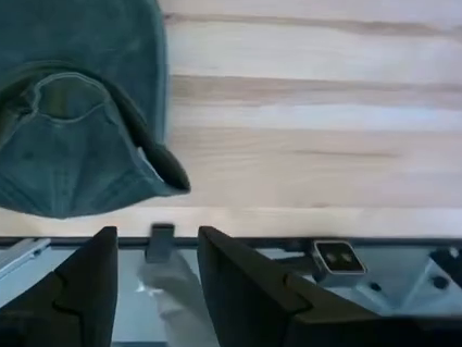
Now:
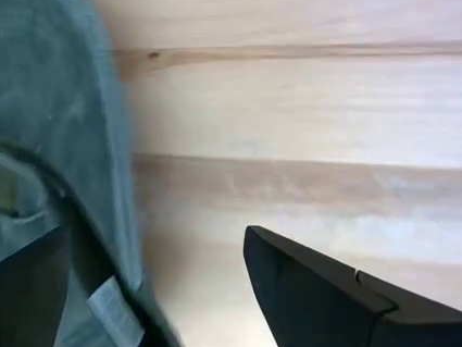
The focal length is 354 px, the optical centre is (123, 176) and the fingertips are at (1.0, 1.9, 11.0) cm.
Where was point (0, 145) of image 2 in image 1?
[68, 69]
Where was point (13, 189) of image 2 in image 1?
[65, 100]
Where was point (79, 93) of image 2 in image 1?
[137, 37]
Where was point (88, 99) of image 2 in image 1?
[144, 41]
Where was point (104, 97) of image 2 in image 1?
[159, 40]
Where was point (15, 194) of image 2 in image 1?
[66, 103]
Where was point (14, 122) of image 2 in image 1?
[82, 53]
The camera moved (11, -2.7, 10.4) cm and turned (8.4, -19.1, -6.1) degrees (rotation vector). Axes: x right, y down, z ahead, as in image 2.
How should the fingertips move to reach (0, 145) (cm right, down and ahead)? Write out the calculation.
In image 1: (68, 69)
Lens distortion: small
Without the rotation = (68, 69) rotated by (-8.4, 19.1, 6.1) degrees = (196, 124)
Parallax in x = 196 − 0 = 196 px
Pixels from centre = 196 − 123 = 73 px
Depth = (focal length × move right − pixels from centre × move ahead) / parallax = (354 × 11 − 73 × 10.4) / 196 = (3894 − 759.2) / 196 = 3134.8 / 196 = 16.0 cm
Right of the camera = (x − centre x) × depth / focal length = (0 − 123) × 16.0 / 354 = -5.6 cm
Down from the camera = (y − centre y) × depth / focal length = (145 − 176) × 16.0 / 354 = -1.4 cm
From the fingertips = (right, down, depth) − fingertips = (-5.6, -1.4, 16.0) − (1.0, 1.9, 11.0) = (-6.6, -3.3, 5.0) cm
Is that point where the fingertips would close? no
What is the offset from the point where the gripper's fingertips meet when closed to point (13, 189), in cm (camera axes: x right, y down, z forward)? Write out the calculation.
In image 1: (65, 100)
Lens distortion: small
Without the rotation = (65, 100) rotated by (-8.4, 19.1, 6.1) degrees = (190, 154)
Parallax in x = 190 − 13 = 177 px
Pixels from centre = 190 − 123 = 67 px
Depth = (focal length × move right − pixels from centre × move ahead) / parallax = (354 × 11 − 67 × 10.4) / 177 = (3894 − 696.8) / 177 = 3197.2 / 177 = 18.1 cm
Right of the camera = (x − centre x) × depth / focal length = (13 − 123) × 18.1 / 354 = -5.6 cm
Down from the camera = (y − centre y) × depth / focal length = (189 − 176) × 18.1 / 354 = 0.7 cm
From the fingertips = (right, down, depth) − fingertips = (-5.6, 0.7, 18.1) − (1.0, 1.9, 11.0) = (-6.6, -1.2, 7.1) cm
Is that point where the fingertips would close? no
